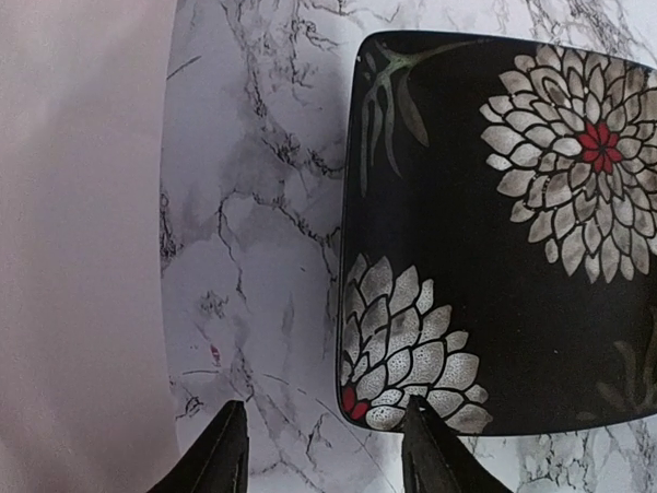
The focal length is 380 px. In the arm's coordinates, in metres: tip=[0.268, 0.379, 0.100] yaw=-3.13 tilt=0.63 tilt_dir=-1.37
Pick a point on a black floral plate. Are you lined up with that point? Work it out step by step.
Black floral plate: pixel (511, 227)
Going straight down, the gripper lands at: (343, 373)
Error right in the image ≈ 0.081 m
Error up in the image ≈ 0.062 m
Image right, in the arm's axes = (cos(yaw), sin(yaw)) = (cos(-3.13), sin(-3.13)) = (-1.000, -0.012)
Image up, in the arm's axes = (-sin(yaw), cos(yaw)) = (0.012, -1.000)
Move = error right * image right + error up * image up = 0.081 * (-1.000, -0.012) + 0.062 * (0.012, -1.000) = (-0.080, -0.063) m
New position = tip + move = (0.268, 0.379) + (-0.080, -0.063) = (0.188, 0.316) m
Length of the move = sqrt((-0.080)^2 + (-0.063)^2) = 0.102 m
Lined up (within 0.02 m)? 0.102 >= 0.02, so no
